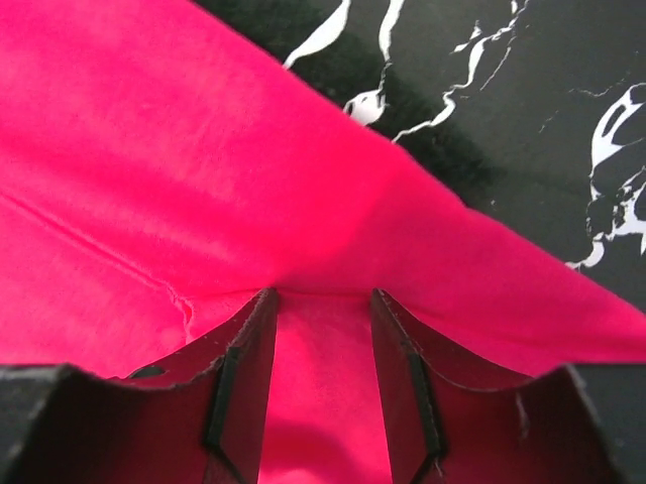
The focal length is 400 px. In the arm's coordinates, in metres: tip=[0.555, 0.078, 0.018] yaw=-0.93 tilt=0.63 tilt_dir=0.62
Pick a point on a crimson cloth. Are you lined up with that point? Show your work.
Crimson cloth: at (178, 180)
Where the gripper would land if lowered straight down: (322, 294)
Offset right in the image ≈ -0.050 m
Offset up in the image ≈ 0.043 m
Image right, in the arm's axes = (cos(yaw), sin(yaw)) = (cos(-0.93), sin(-0.93)) = (0.598, -0.802)
Image up, in the arm's axes = (-sin(yaw), cos(yaw)) = (0.802, 0.598)
Move = offset right * image right + offset up * image up = -0.050 * (0.598, -0.802) + 0.043 * (0.802, 0.598) = (0.005, 0.066) m
Target = tip + move = (0.555, 0.078) + (0.005, 0.066) = (0.560, 0.144) m
Distance to move = sqrt(0.005^2 + 0.066^2) = 0.066 m
Lined up (within 0.02 m)? 0.066 >= 0.02, so no
